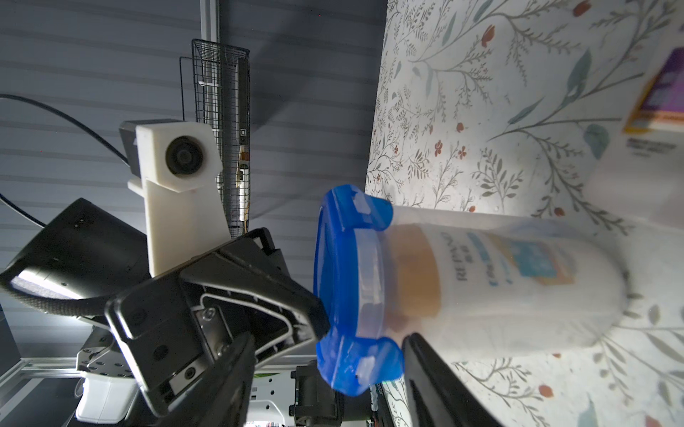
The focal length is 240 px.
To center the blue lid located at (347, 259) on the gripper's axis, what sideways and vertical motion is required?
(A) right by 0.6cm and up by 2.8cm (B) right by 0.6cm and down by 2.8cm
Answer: (A) right by 0.6cm and up by 2.8cm
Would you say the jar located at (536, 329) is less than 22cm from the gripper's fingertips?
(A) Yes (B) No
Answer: (A) Yes
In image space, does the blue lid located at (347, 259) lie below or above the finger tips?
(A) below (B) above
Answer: (B) above
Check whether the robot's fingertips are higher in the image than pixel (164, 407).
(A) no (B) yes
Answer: (B) yes
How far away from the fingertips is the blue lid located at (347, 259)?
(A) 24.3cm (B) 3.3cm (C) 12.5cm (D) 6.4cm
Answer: (B) 3.3cm
